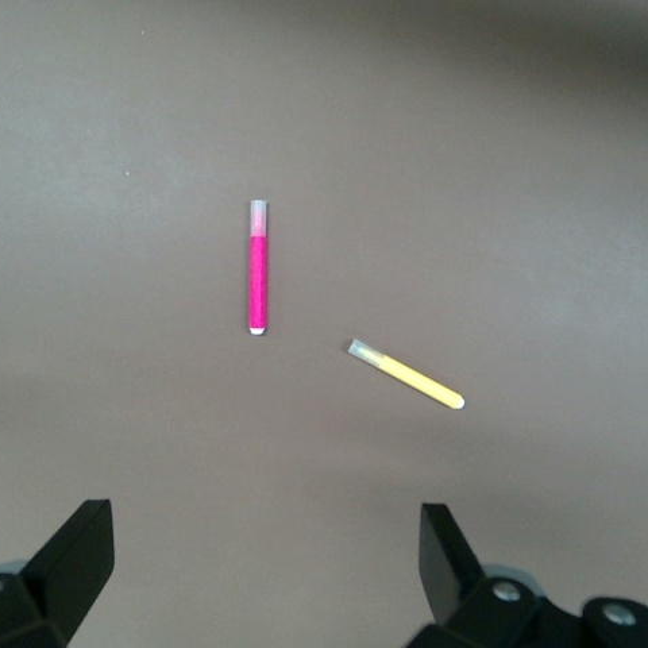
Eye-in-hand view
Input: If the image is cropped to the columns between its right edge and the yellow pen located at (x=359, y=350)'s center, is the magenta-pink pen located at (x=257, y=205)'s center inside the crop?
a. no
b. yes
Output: a. no
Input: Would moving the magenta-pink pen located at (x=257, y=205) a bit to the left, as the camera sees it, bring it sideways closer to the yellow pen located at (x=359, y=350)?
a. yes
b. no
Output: b. no
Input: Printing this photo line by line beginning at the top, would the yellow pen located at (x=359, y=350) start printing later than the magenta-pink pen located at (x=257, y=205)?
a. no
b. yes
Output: b. yes
